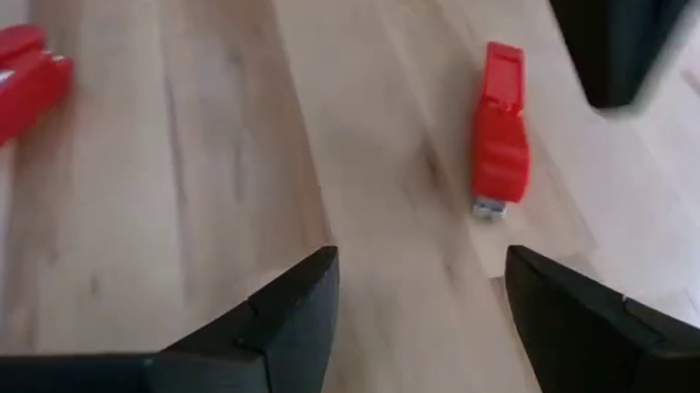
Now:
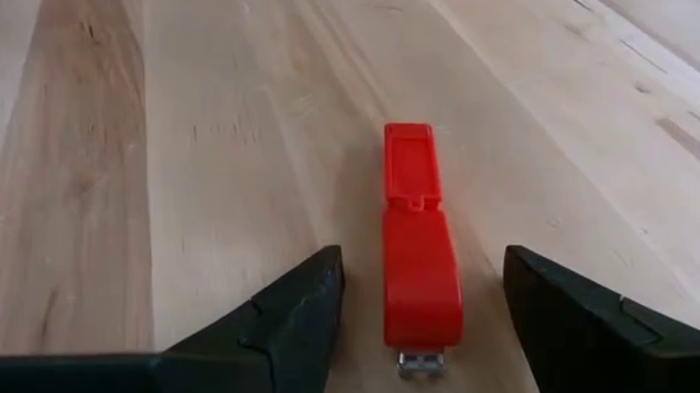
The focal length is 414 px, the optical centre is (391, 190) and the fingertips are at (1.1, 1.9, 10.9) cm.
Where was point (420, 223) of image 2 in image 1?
[505, 121]
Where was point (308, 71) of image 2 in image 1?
out of view
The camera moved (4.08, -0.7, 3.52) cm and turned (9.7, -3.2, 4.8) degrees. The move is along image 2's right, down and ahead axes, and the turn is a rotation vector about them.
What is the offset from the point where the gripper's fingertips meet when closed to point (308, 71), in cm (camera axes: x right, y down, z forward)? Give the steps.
Same point in image 1: out of view, so can't triangulate
Depth ≈ 14.8 cm
Right of the camera = (x - centre x) · depth / focal length = (308 - 391) · 14.8 / 414 = -3.0 cm
Down from the camera = (y - centre y) · depth / focal length = (71 - 190) · 14.8 / 414 = -4.3 cm
Offset = (right, down, depth) - fingertips = (-3.0, -4.3, 14.8) - (1.1, 1.9, 10.9) = (-4.1, -6.2, 3.9) cm
Between the fingers? no
